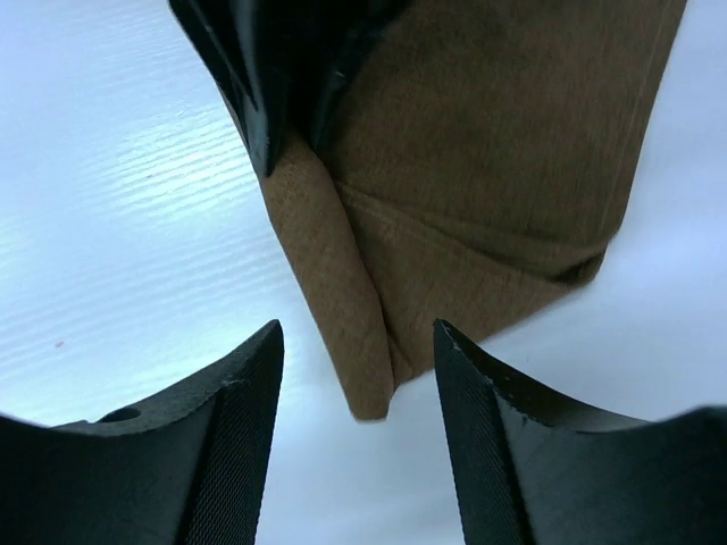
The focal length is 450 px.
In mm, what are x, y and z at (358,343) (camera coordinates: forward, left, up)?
(198, 1, -31)

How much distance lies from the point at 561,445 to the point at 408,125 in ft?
0.618

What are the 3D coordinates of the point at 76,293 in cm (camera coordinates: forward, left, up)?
(22.1, 14.3, -1.0)

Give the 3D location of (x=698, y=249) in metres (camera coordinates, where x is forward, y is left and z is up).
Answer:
(0.221, -0.169, 0.012)

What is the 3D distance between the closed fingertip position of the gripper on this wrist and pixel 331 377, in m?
0.080

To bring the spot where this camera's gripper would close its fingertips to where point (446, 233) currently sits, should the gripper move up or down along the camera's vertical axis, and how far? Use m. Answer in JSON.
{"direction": "up", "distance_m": 0.041}

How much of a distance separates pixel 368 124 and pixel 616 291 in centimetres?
14.9

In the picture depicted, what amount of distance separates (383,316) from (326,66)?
0.380 ft

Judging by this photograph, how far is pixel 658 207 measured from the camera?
8.69 inches

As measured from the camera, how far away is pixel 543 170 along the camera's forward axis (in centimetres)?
21.9

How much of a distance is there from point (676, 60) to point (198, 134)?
242 millimetres

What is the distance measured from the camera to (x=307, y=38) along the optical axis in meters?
0.135

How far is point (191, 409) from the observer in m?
0.083

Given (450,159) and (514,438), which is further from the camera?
(450,159)

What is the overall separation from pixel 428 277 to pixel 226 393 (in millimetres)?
143

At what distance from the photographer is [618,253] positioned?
0.725 feet

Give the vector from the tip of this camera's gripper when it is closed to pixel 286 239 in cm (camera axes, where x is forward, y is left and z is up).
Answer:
(5.0, 3.1, 3.6)

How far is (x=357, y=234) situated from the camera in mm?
218

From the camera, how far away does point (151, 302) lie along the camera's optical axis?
0.727 feet

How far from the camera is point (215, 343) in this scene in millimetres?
222

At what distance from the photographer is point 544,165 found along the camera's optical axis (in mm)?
219

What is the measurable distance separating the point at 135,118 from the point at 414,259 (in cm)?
15.6

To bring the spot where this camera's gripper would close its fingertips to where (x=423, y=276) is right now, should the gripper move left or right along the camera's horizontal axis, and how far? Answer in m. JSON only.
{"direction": "right", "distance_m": 0.032}

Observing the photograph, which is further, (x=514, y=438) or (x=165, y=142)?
(x=165, y=142)
